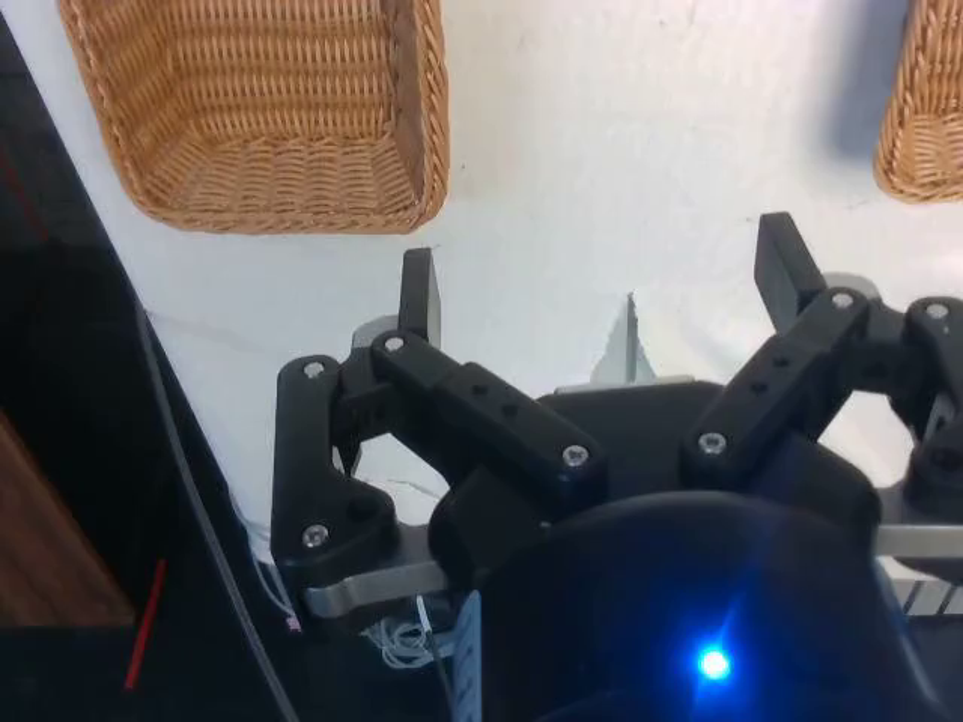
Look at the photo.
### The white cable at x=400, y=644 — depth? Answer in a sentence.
The depth is 1.048 m.

